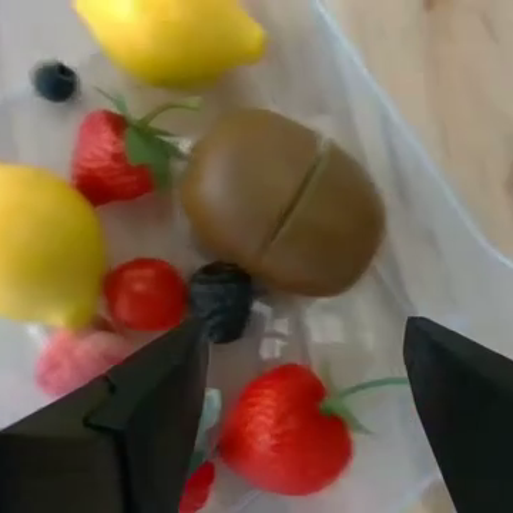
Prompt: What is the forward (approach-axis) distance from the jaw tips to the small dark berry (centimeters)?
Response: 3.7

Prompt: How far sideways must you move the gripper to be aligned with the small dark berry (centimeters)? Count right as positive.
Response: -2.6

